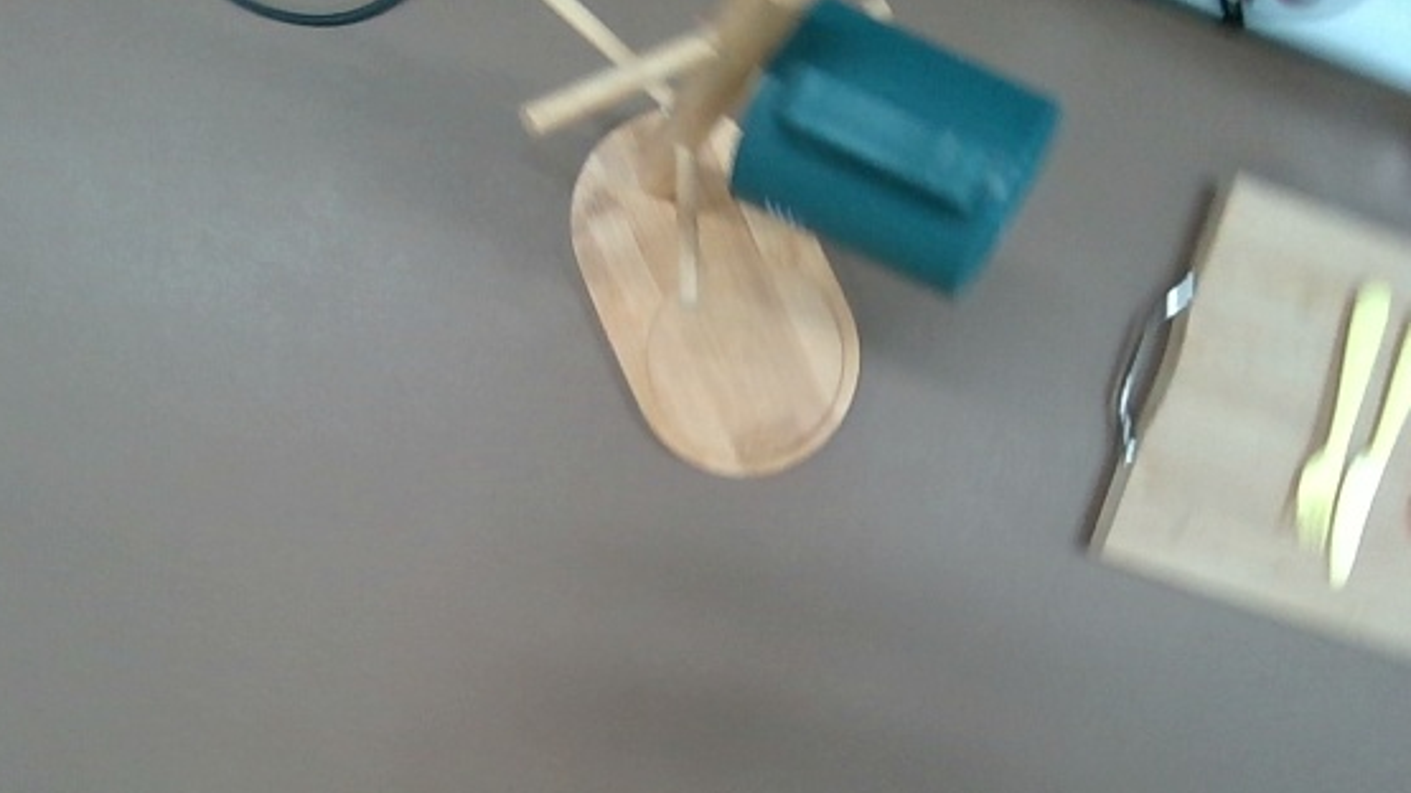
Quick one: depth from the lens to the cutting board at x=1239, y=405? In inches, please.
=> approx. 23.9 inches
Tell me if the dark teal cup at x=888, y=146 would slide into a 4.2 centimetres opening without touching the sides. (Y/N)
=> N
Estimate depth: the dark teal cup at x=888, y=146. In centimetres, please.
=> approx. 32.7 centimetres
